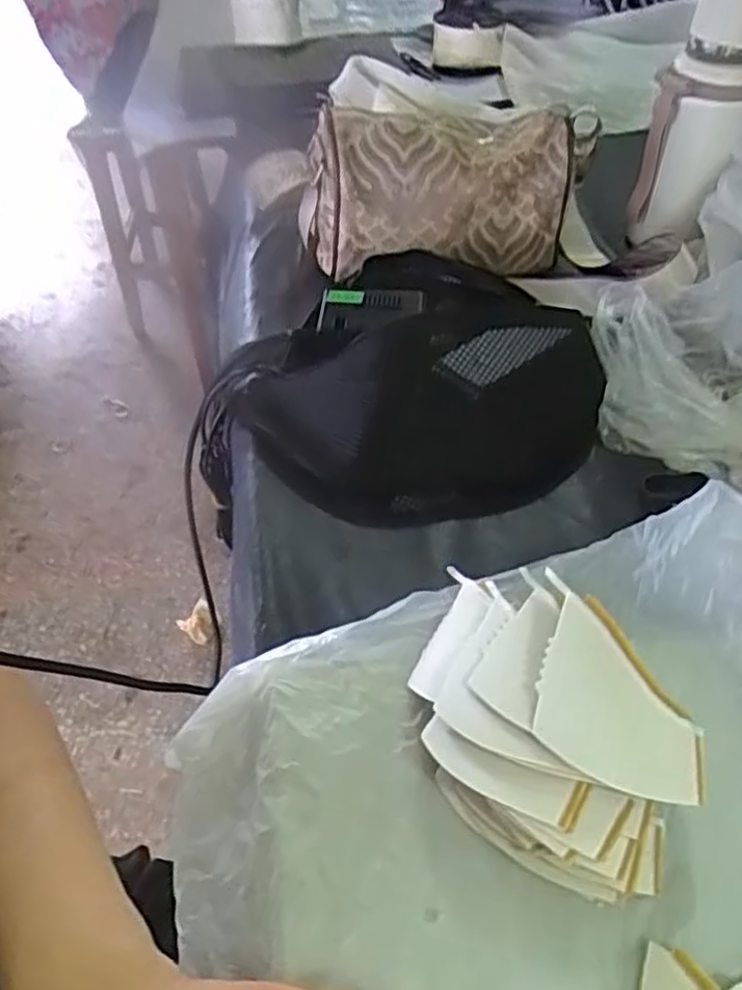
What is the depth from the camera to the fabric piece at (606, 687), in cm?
32.7
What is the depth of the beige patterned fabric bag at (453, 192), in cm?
64.9
